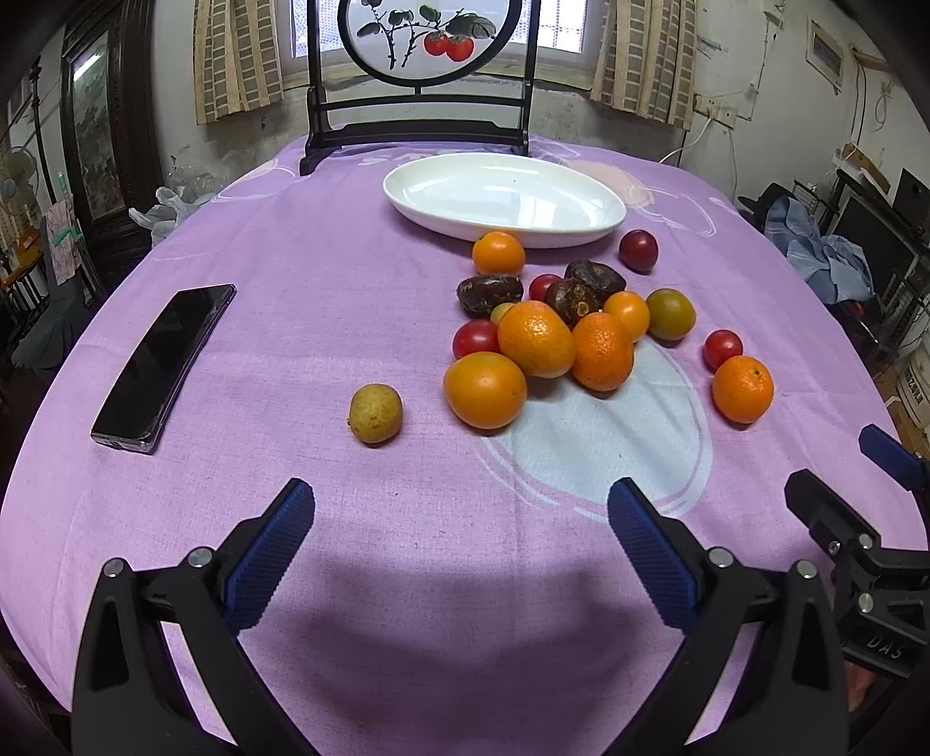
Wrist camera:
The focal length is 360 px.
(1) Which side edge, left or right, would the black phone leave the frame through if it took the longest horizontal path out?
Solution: Right.
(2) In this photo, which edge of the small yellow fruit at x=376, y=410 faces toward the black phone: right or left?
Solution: Left.
